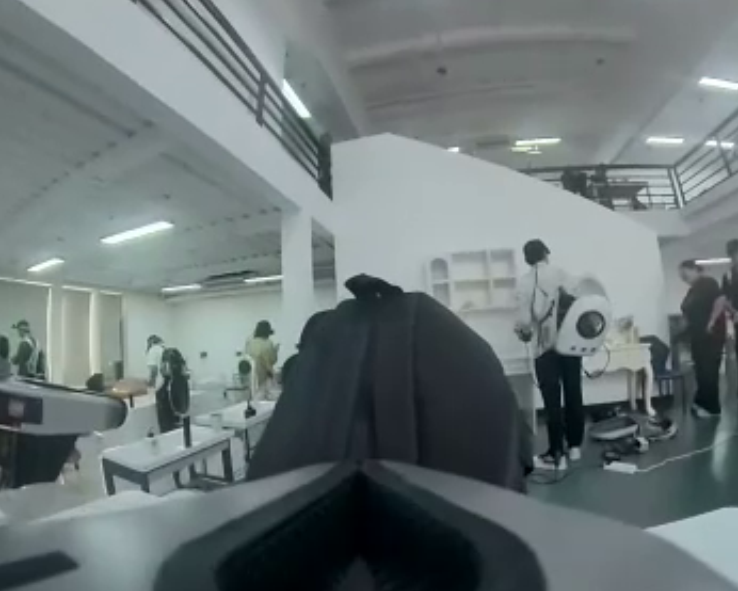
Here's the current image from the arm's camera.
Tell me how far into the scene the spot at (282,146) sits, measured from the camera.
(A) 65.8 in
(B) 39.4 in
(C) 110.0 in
C
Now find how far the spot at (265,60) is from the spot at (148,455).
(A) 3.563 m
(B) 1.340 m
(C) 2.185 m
A
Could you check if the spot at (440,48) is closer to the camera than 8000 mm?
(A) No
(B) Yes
B
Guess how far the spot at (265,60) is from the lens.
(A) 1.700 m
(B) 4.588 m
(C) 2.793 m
C
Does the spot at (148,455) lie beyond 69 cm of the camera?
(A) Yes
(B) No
A
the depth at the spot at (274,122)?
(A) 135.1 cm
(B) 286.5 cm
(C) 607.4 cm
B
